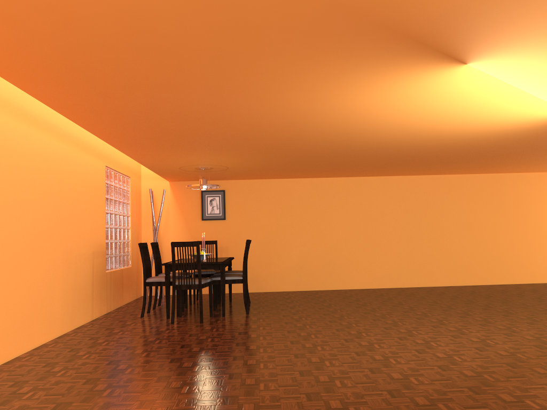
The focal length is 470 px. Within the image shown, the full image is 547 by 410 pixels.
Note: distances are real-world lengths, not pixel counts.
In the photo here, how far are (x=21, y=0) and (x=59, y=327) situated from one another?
318 cm

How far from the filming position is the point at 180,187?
285 inches

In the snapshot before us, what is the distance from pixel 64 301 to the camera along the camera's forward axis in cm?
430

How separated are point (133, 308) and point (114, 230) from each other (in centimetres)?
99

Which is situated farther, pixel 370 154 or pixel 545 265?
pixel 545 265

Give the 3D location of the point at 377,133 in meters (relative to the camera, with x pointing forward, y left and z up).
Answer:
(4.21, -0.93, 0.64)

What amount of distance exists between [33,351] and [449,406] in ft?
9.88

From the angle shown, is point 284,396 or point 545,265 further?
point 545,265

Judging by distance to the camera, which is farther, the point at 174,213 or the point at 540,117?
the point at 174,213

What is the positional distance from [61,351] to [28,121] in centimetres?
179

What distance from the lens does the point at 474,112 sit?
3.60m

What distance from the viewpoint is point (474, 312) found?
479 cm

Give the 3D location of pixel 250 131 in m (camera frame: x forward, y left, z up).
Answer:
(4.01, 0.20, 0.62)

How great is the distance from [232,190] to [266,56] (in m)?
4.95

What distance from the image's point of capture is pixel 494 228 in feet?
24.0

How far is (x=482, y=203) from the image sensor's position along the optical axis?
734 cm

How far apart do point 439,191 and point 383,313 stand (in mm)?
3108

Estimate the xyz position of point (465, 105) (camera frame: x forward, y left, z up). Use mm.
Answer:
(3379, -1366, 711)

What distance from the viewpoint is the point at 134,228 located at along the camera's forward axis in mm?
6782

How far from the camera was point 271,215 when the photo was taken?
285 inches

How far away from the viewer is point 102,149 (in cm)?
547

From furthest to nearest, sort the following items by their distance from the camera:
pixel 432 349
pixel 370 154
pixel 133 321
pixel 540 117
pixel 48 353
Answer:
1. pixel 370 154
2. pixel 133 321
3. pixel 540 117
4. pixel 48 353
5. pixel 432 349

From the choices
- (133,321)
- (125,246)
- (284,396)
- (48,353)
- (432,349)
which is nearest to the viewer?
(284,396)
